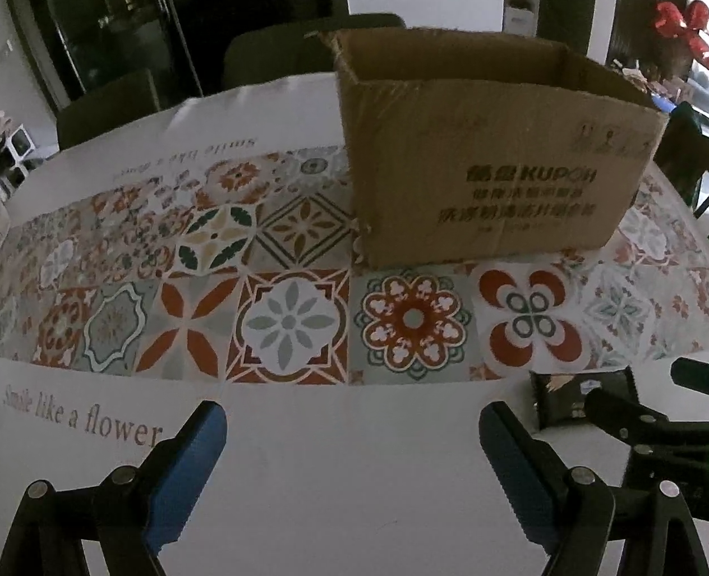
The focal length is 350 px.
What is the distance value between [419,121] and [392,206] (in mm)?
62

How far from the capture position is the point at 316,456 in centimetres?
19.0

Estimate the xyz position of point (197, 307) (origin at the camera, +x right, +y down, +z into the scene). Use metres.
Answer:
(-0.130, 0.014, 0.266)

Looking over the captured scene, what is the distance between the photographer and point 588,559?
0.127 feet

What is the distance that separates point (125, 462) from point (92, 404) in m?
0.07

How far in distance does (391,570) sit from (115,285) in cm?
34.8

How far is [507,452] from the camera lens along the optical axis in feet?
0.28

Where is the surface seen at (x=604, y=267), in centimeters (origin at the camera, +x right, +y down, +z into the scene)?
(22.5, -2.2, 25.1)

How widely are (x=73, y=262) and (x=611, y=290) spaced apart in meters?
0.58

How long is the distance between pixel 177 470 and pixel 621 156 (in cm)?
28.8

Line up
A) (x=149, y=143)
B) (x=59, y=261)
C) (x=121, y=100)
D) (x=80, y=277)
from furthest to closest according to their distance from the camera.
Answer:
(x=121, y=100), (x=149, y=143), (x=59, y=261), (x=80, y=277)

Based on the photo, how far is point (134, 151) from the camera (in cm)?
48.7

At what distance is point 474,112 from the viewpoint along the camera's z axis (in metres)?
0.16

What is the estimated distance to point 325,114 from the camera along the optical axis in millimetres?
445

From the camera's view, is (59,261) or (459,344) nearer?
(459,344)

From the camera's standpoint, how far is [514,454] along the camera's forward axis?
0.08 meters

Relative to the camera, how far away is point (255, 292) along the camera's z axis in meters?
0.27

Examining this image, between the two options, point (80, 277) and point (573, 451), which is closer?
point (573, 451)

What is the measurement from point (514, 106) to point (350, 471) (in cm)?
22.6

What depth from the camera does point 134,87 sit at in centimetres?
56.4

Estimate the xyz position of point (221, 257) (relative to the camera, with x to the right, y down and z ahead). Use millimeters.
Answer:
(-120, -29, 296)

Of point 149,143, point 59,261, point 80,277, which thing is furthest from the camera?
point 149,143

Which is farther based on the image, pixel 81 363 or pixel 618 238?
pixel 618 238
